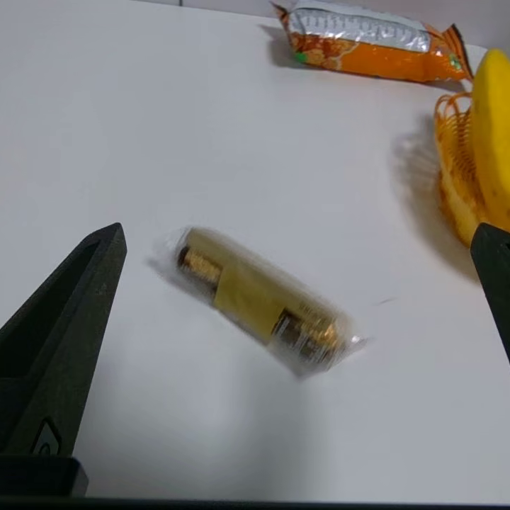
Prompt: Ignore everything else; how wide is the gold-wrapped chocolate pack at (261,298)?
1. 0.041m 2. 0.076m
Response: 1.

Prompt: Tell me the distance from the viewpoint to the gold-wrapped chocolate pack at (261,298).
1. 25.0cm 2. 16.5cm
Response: 1.

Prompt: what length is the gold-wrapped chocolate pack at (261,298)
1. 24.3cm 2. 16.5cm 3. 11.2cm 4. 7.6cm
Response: 3.

